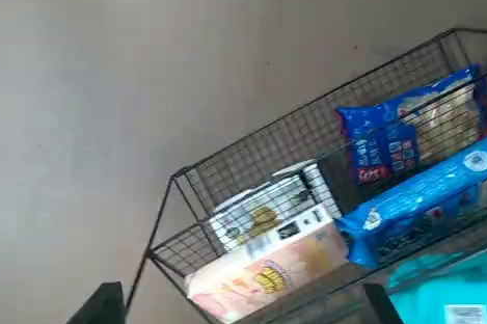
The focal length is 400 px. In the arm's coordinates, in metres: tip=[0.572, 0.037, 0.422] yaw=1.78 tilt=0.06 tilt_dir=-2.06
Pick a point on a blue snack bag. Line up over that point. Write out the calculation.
Blue snack bag: at (406, 129)
Where the gripper would land: (274, 161)
Offset right in the image: about 0.163 m
Offset up in the image: about 0.046 m
Image right, in the arm's axes = (cos(yaw), sin(yaw)) = (cos(1.78), sin(1.78)) = (-0.208, 0.978)
Image up, in the arm's axes = (-sin(yaw), cos(yaw)) = (-0.978, -0.208)
Move = offset right * image right + offset up * image up = 0.163 * (-0.208, 0.978) + 0.046 * (-0.978, -0.208) = (-0.079, 0.150) m
Goal = tip + move = (0.572, 0.037) + (-0.079, 0.150) = (0.493, 0.187) m
Distance to move = sqrt((-0.079)^2 + 0.150^2) = 0.170 m
Already lined up (within 0.02 m)? 0.170 >= 0.02, so no
